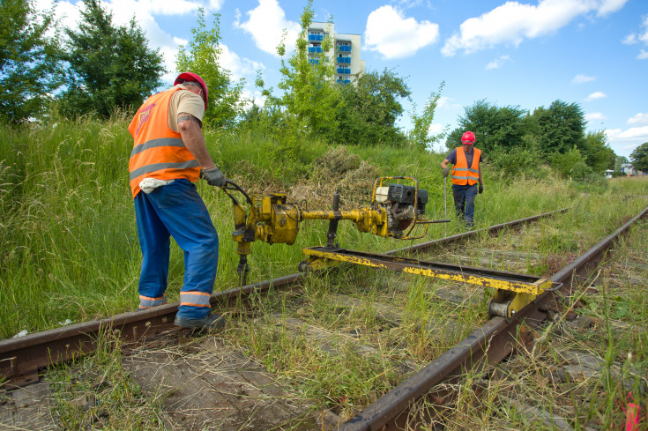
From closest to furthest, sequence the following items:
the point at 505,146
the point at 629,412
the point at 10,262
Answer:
the point at 629,412 → the point at 10,262 → the point at 505,146

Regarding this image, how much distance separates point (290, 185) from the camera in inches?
329

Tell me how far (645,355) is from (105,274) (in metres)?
4.13

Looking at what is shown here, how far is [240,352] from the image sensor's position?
2471 millimetres

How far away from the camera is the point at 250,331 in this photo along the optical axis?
2.54m

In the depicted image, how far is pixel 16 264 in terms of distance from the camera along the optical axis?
362 centimetres

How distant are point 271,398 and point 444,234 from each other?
525 cm

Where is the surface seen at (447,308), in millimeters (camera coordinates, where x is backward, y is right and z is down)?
(-3111, 1010, 765)

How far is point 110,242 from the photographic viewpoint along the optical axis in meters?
4.04

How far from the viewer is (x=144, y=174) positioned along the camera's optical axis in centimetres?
285

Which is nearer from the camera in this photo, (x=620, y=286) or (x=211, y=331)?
(x=211, y=331)

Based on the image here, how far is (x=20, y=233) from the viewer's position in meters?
3.95

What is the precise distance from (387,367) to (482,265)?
3050mm

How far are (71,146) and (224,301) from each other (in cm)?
429

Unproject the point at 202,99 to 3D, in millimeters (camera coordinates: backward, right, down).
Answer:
(-2936, -940, -899)

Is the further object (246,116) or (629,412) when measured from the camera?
(246,116)

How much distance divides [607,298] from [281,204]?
2.96 metres

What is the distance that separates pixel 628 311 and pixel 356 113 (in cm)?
1621

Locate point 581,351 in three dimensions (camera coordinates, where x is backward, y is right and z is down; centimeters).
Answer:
(-252, 171, 90)

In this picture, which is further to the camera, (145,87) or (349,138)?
(145,87)

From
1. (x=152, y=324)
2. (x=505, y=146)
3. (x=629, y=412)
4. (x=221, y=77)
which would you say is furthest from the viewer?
(x=505, y=146)

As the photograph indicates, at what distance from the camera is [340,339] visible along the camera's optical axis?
2.60 metres

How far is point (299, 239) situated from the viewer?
517cm
